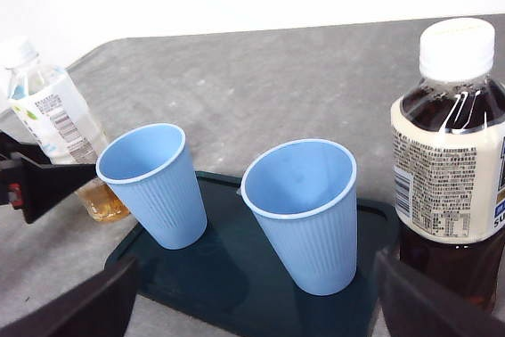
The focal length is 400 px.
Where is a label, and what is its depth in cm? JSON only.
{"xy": [54, 113], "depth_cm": 37.2}
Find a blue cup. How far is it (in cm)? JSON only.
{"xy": [299, 186], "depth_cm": 33.4}
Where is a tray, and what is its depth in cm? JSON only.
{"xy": [228, 280], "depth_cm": 36.2}
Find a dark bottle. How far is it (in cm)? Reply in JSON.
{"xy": [458, 126], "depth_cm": 18.6}
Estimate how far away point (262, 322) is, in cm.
32.3
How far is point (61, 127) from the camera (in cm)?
38.2
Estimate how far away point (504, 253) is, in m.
0.32
